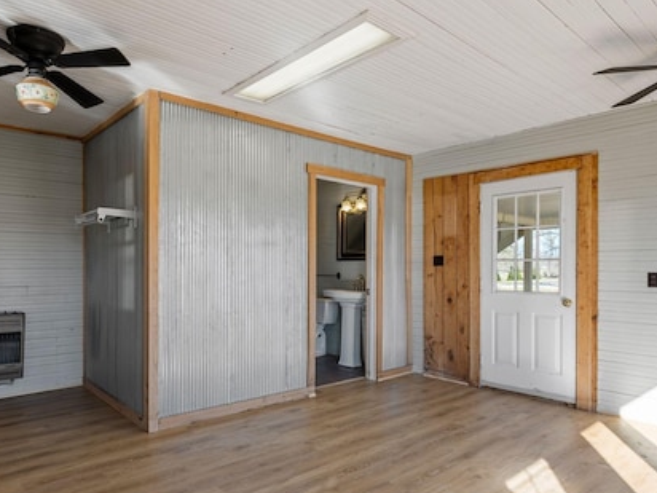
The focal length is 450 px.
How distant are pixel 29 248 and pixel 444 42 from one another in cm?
434

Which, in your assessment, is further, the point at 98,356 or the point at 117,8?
the point at 98,356

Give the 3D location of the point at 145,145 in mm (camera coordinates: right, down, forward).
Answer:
(-1504, -819, 3501)

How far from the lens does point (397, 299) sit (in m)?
5.69

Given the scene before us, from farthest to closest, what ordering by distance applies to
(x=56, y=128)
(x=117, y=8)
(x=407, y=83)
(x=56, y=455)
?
(x=56, y=128) > (x=407, y=83) > (x=56, y=455) > (x=117, y=8)

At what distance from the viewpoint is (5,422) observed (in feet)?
11.1

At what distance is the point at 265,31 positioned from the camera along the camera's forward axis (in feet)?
9.15

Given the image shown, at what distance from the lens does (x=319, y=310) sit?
20.2 feet

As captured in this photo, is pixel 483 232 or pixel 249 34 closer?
pixel 249 34

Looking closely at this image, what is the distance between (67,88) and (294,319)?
2.81m

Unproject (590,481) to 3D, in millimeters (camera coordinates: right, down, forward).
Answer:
(1616, 1486, 3018)

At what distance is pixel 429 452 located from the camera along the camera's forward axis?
3.32 m

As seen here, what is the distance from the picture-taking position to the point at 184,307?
360cm

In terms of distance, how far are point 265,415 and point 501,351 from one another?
2.76 metres

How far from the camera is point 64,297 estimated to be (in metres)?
4.58

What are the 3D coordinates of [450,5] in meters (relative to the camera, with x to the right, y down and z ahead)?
(0.65, -1.33, 2.69)

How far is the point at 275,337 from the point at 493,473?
6.88 feet

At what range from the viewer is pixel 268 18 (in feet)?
8.69

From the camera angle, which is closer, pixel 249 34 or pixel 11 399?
pixel 249 34

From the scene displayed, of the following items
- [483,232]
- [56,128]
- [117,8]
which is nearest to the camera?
[117,8]

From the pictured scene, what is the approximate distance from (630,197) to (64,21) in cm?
475

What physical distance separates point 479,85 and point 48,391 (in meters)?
5.05

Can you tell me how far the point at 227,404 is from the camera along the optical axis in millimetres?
3838
